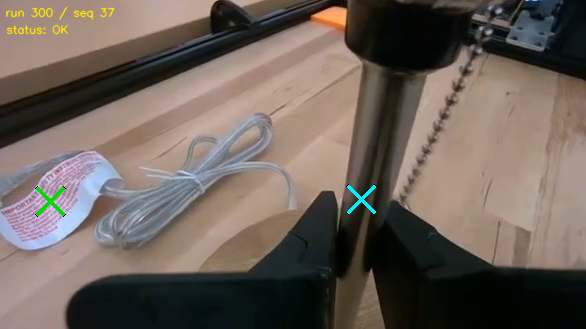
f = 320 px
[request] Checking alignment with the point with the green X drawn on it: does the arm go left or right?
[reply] left
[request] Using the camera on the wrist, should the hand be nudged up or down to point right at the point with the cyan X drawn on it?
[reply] up
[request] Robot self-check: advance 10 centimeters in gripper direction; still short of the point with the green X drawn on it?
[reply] no
